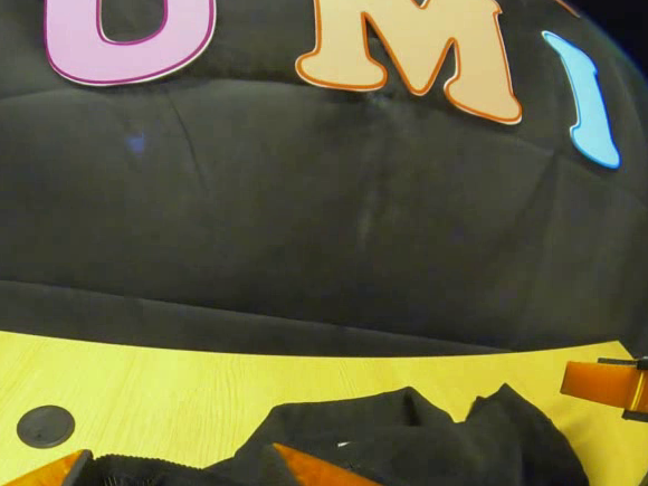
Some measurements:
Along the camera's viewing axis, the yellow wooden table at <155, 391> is 245 millimetres out.
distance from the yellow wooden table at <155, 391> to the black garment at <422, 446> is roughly 229 millimetres
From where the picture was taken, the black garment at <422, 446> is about 226 millimetres away.
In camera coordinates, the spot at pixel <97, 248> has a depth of 410 millimetres.
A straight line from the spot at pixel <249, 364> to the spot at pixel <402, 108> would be 397 millimetres long.
